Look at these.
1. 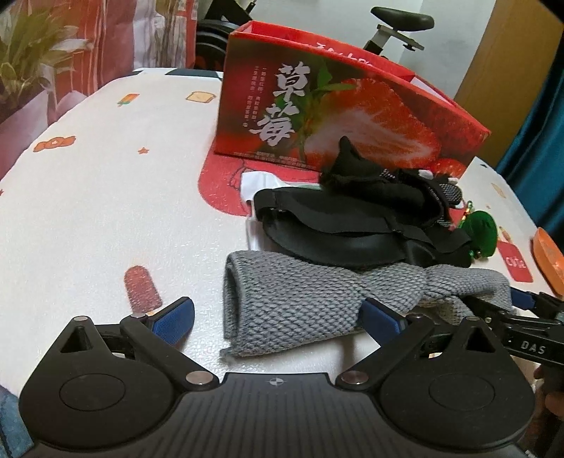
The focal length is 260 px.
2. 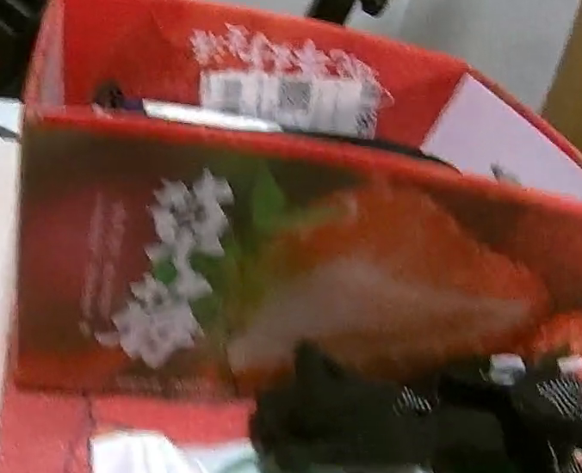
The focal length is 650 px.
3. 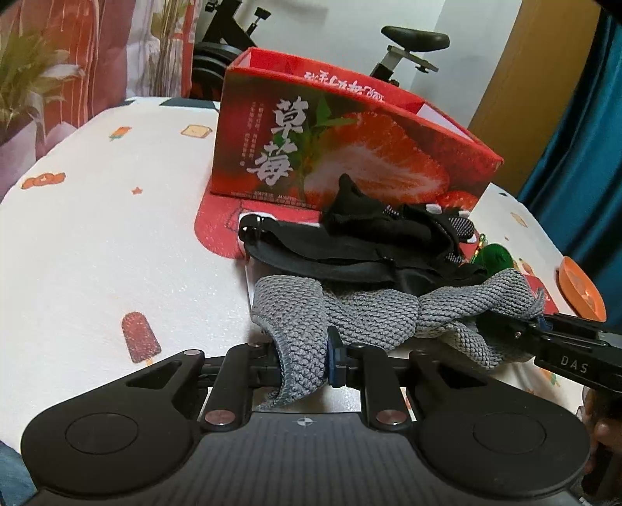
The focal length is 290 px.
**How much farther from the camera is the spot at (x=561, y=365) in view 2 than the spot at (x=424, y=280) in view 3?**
9.5 centimeters

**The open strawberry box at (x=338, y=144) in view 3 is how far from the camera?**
24.1 centimeters

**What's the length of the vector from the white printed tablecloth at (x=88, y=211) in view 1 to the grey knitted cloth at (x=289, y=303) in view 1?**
17.5 centimeters

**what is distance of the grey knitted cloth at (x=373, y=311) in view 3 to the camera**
15.4 centimeters

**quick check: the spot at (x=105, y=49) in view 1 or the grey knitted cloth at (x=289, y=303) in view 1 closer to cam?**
The grey knitted cloth at (x=289, y=303) in view 1

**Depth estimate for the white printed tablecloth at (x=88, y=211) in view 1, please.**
17.4 centimeters

